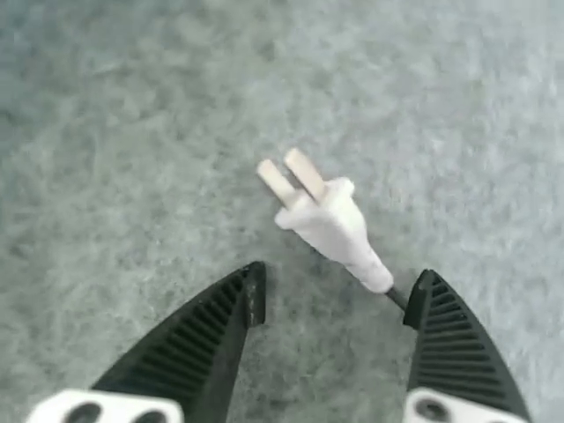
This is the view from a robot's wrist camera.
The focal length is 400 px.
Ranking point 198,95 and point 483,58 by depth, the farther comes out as point 483,58.
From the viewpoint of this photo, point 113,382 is 0.079 m away.
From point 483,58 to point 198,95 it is 0.104 m.
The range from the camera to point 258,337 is 0.119 m.
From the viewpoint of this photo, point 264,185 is 0.116 m away.
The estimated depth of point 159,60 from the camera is 0.104 m.
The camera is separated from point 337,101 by 0.123 m.
